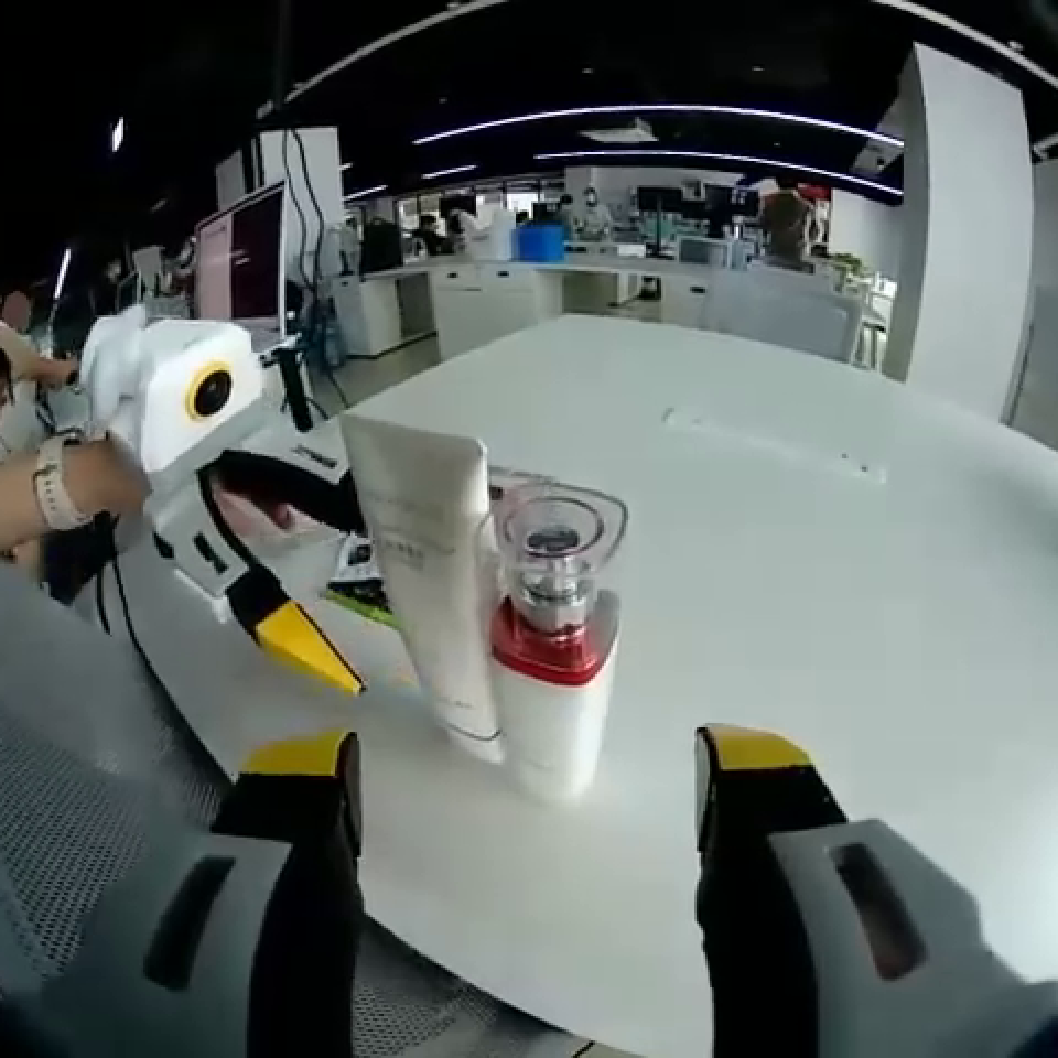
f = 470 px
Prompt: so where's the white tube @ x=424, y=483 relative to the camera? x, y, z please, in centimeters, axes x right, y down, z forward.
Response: (-3.1, -1.3, 13.5)

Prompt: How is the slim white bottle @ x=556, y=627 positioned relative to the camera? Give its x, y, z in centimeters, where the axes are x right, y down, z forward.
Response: (0.8, 2.9, 13.3)

